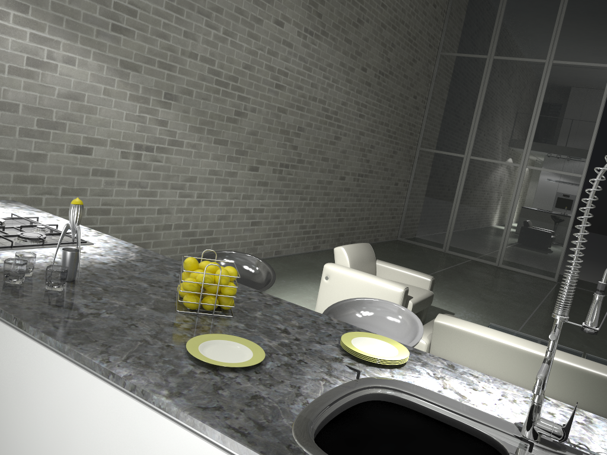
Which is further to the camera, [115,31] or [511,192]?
[511,192]

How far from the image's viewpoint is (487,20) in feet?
33.9

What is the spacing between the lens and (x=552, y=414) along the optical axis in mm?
1460

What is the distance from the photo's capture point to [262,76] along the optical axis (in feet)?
20.4

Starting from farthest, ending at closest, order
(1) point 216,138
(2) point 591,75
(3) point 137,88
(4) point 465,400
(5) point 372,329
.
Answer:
(2) point 591,75
(1) point 216,138
(3) point 137,88
(5) point 372,329
(4) point 465,400

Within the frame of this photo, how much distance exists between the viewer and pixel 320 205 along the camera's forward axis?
8.15 meters

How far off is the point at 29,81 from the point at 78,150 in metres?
0.67

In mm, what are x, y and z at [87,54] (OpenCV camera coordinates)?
(-1744, -1400, 4244)

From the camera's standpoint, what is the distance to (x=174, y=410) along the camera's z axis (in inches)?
44.5

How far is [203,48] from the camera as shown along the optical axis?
530 cm

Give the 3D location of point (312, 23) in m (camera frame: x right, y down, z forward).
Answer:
(0.11, -2.64, 6.81)

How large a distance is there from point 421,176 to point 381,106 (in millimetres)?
2478

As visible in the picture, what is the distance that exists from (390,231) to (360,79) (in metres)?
3.76

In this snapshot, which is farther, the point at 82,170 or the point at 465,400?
the point at 82,170

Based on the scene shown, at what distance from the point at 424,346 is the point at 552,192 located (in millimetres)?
7727

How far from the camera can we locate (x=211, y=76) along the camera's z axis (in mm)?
5489

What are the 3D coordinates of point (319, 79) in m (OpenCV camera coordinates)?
(0.23, -2.06, 7.28)

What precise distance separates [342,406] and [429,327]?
2.39 meters

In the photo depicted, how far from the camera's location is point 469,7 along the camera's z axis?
10.5m

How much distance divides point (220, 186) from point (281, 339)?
4555 mm

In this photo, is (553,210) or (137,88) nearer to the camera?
(137,88)

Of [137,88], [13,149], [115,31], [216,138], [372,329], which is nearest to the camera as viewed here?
[372,329]

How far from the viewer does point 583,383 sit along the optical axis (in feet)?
9.49
